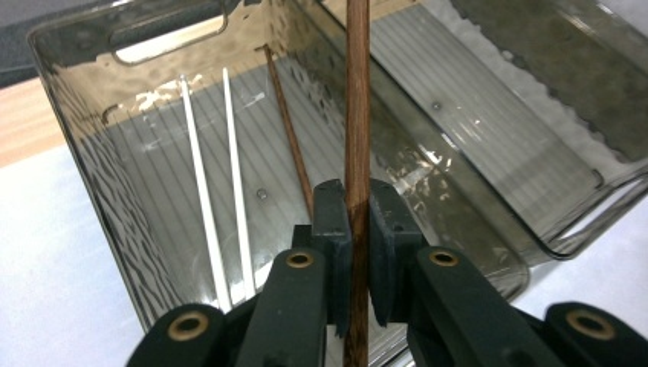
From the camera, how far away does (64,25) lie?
20.0 centimetres

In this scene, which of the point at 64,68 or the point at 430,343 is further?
the point at 64,68

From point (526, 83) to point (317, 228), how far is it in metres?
0.288

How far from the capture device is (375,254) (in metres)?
0.085

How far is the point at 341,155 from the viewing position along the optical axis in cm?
25.4

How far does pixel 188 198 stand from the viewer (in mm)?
228

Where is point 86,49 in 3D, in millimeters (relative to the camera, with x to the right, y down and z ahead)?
(-157, -89, 217)

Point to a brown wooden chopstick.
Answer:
(355, 92)

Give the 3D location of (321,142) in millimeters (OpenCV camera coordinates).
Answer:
(-2, -32, 257)

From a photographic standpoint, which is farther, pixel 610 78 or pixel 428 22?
pixel 428 22

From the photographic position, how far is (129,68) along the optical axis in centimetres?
24.4

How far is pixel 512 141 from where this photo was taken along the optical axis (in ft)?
0.897

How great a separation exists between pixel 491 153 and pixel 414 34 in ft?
0.456

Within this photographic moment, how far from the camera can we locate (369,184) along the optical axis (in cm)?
9.6

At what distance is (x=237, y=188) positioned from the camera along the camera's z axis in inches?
9.09

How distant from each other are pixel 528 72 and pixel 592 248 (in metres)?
0.149

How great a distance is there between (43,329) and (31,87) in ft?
0.674

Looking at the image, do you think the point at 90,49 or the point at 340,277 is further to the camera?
the point at 90,49
